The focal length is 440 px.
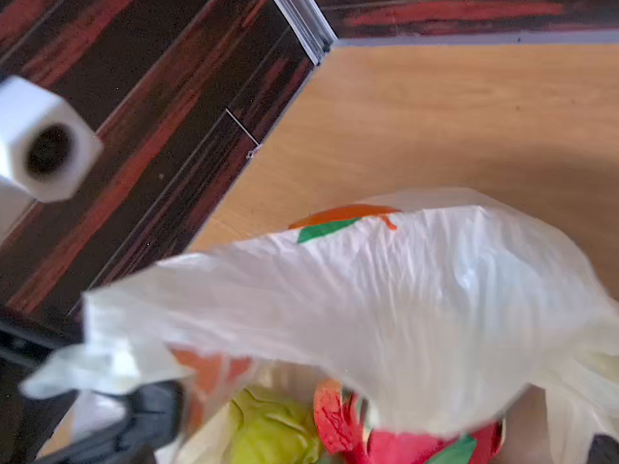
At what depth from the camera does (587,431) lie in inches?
7.44

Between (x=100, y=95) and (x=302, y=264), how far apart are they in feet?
1.757

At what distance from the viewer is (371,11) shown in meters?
0.615

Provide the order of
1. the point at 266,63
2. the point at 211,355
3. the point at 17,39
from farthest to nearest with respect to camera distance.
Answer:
1. the point at 266,63
2. the point at 17,39
3. the point at 211,355

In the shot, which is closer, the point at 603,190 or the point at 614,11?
the point at 603,190

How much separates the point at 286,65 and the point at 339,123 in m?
0.228

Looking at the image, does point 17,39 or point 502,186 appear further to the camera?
point 17,39

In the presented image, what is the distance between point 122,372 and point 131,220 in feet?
1.816

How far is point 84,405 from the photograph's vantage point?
0.135 m

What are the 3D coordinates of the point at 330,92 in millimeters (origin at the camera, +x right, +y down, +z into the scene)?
(35, -188, 615)

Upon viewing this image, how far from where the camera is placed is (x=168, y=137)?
0.648 metres

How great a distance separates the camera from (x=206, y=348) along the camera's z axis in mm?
132

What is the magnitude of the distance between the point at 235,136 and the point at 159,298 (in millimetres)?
600

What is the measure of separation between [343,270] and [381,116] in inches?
16.05

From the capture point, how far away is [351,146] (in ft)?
1.723

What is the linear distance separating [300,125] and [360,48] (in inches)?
5.69

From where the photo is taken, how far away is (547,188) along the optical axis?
0.340m

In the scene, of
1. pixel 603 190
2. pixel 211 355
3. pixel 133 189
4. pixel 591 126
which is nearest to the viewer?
pixel 211 355

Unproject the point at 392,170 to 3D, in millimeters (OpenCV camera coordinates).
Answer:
(93, -63, 461)

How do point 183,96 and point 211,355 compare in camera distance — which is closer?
point 211,355

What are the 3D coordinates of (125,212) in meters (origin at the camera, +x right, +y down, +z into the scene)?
(-0.247, -0.026, 0.638)

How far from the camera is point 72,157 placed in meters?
0.183

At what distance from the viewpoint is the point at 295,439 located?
0.301m
